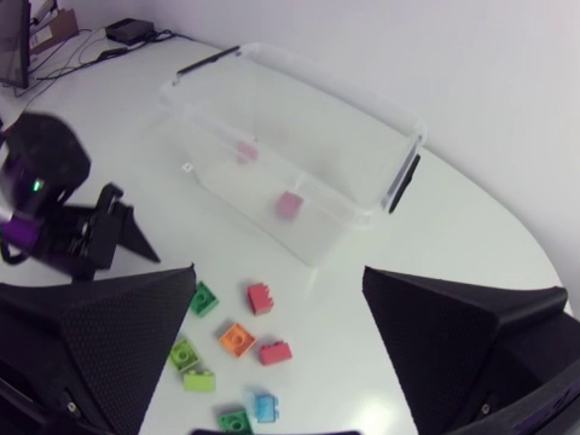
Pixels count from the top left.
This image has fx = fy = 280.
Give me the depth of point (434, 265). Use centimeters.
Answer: 38.8 centimeters.
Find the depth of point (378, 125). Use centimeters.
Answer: About 32.4 centimeters from the camera.
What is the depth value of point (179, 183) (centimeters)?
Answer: I'd say 41.7 centimeters.
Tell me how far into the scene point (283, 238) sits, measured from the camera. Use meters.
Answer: Estimated at 0.362 meters.
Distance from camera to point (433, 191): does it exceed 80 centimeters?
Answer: no
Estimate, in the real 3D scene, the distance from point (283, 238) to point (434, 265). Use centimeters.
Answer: About 24.3 centimeters.
